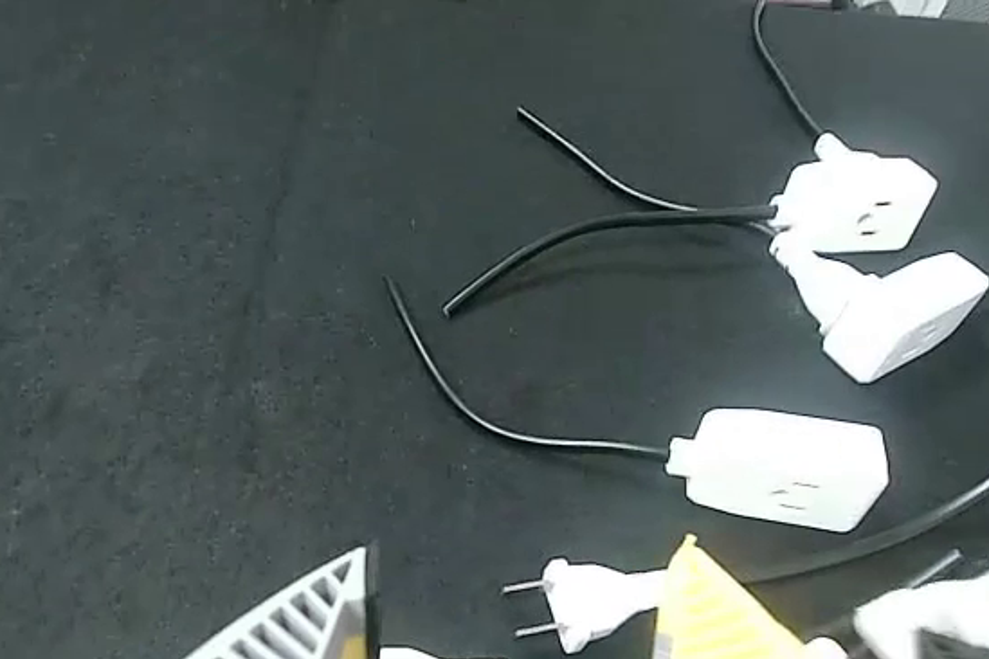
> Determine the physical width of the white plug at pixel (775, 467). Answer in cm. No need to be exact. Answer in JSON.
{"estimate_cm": 3}
